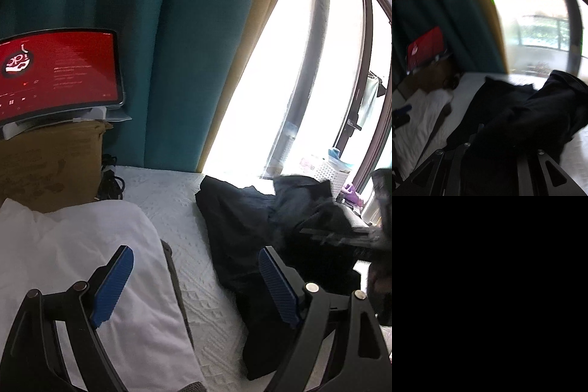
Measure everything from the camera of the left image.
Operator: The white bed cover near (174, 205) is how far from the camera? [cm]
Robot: About 34.7 centimetres from the camera.
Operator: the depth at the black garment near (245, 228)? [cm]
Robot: 30.2 centimetres, roughly.
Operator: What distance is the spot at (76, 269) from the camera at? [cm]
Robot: It's about 15.4 centimetres away.
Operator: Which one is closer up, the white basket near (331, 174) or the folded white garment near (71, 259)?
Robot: The folded white garment is nearer.
